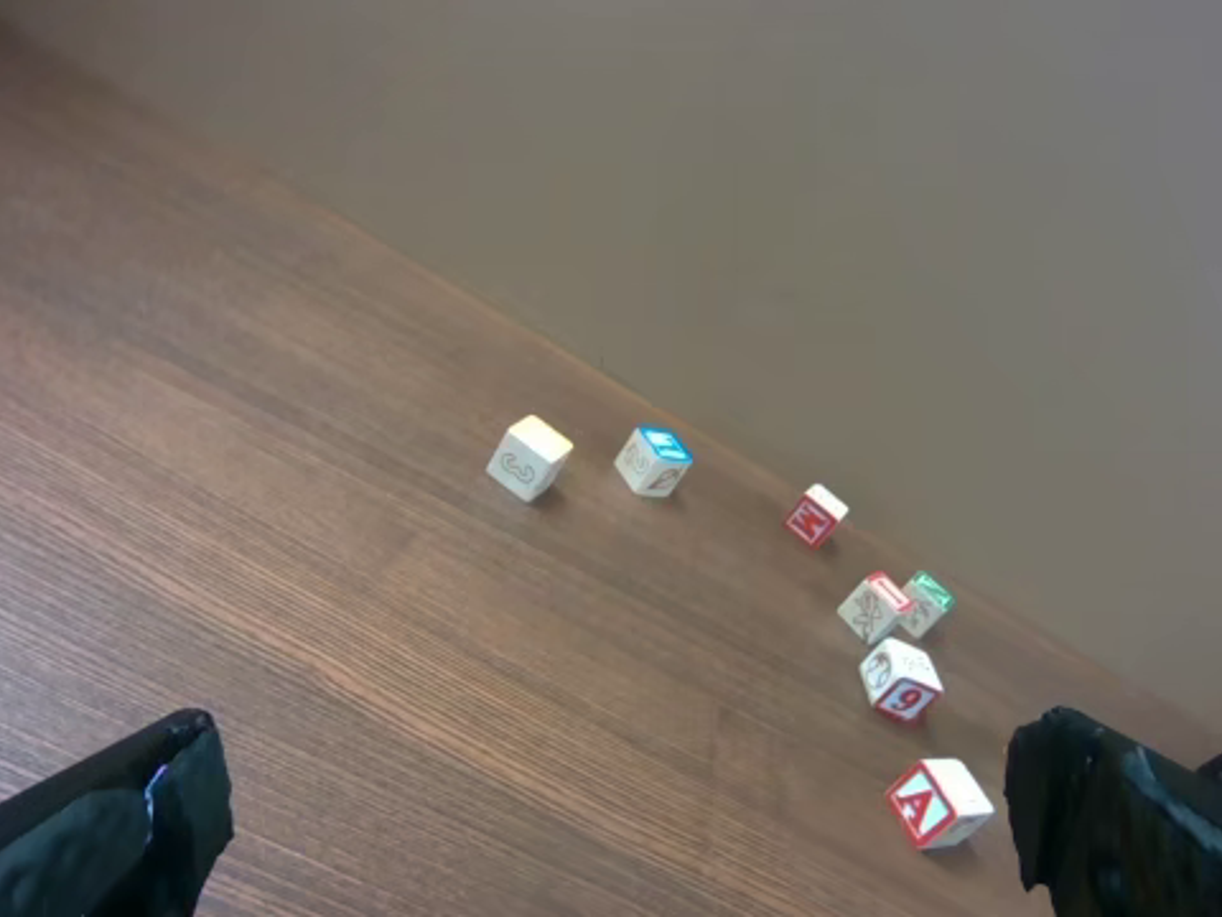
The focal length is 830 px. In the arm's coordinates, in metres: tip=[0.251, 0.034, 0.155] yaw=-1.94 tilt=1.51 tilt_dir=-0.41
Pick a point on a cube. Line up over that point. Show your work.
Cube: pixel (940, 803)
Going straight down, the gripper lands: below the picture
Error right in the picture ≈ 0.247 m
Error up in the picture ≈ 0.182 m
Picture right, in the arm's axes = (cos(yaw), sin(yaw)) = (cos(-1.94), sin(-1.94)) = (-0.361, -0.933)
Picture up, in the arm's axes = (-sin(yaw), cos(yaw)) = (0.933, -0.361)
Move = error right × picture right + error up × picture up = 0.247 × (-0.361, -0.933) + 0.182 × (0.933, -0.361) = (0.081, -0.296) m
Target = tip + move = (0.251, 0.034) + (0.081, -0.296) = (0.332, -0.262) m
Distance to move = √(0.081² + (-0.296)²) = 0.307 m
Already lined up (within 0.02 m)? 0.307 ≥ 0.02, so no
